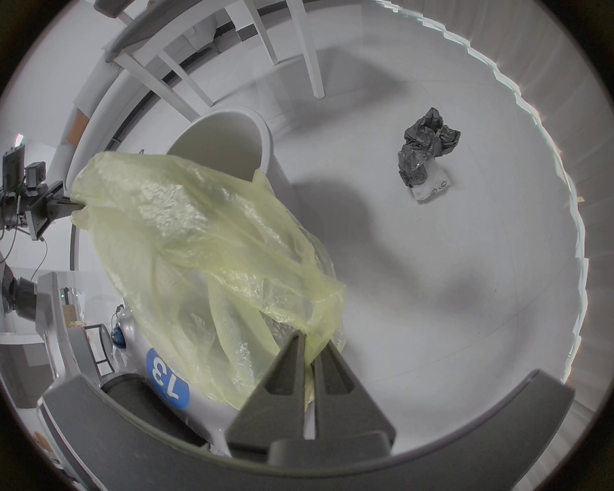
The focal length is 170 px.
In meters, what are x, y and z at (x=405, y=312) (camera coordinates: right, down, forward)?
(0.219, 0.148, 0.320)

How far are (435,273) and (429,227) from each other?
10.4 centimetres

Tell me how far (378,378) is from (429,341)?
15.0 centimetres

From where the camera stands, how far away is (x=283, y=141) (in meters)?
0.422

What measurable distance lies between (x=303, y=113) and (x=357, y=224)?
374mm

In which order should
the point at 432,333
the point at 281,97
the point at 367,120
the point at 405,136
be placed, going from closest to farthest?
the point at 405,136 < the point at 432,333 < the point at 367,120 < the point at 281,97

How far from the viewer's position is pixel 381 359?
321mm

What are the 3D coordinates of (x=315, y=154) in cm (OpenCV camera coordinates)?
(2.2, -23.8, 39.7)

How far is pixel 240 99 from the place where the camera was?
0.488m

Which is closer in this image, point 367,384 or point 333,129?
point 367,384

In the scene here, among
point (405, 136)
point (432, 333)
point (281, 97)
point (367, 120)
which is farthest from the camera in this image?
point (281, 97)

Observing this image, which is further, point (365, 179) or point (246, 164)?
point (365, 179)

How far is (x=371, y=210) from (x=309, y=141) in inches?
9.77

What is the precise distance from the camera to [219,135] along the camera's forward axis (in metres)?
0.223

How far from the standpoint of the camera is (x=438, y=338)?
29.4cm

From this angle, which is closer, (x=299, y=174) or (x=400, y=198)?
(x=400, y=198)

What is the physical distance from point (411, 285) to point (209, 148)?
48.6cm

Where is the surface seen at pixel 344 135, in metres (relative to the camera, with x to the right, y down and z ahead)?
(0.099, -0.291, 0.384)

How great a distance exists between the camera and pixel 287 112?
430 millimetres

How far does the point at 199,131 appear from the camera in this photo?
20.3cm

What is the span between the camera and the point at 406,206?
338mm

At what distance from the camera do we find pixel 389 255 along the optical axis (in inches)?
13.35

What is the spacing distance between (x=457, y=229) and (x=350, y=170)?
294 mm
